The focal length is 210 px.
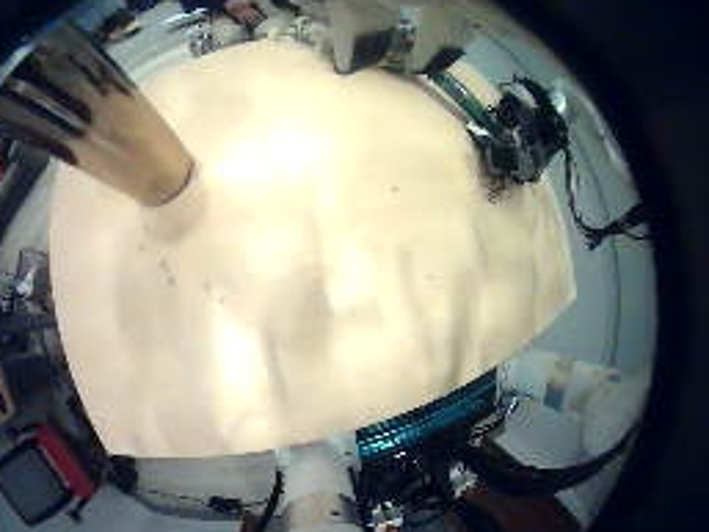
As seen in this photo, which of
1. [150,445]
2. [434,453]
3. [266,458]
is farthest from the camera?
[266,458]

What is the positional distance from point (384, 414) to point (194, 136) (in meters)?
0.506

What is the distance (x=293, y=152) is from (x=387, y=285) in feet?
0.716

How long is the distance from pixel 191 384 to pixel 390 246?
32.8 centimetres

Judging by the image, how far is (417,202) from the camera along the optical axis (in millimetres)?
310

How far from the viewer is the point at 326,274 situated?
257 mm

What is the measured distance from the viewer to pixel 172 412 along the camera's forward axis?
16.3 centimetres

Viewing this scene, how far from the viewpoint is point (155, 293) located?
0.185 metres

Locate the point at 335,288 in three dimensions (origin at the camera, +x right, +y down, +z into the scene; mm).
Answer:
(-23, 27, 257)

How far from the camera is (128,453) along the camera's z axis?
0.350 feet

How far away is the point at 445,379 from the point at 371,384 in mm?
126

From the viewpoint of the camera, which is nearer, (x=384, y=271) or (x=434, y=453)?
(x=384, y=271)

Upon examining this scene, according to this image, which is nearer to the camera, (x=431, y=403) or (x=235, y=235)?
(x=235, y=235)

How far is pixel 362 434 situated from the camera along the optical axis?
287 millimetres

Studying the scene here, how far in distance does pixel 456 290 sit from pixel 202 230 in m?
0.364

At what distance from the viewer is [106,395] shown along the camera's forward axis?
0.393 feet

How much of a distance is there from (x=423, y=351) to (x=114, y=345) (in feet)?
1.524

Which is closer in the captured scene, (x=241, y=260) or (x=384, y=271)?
(x=241, y=260)

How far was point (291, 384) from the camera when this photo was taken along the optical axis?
225 mm

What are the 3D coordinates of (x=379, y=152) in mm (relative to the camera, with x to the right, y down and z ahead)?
(45, -168, 306)

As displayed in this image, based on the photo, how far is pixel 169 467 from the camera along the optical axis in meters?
0.468

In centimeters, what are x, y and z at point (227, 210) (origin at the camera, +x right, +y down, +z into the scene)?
(-15.5, -7.9, 23.1)

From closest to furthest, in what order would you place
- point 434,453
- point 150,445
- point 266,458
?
point 150,445 → point 434,453 → point 266,458
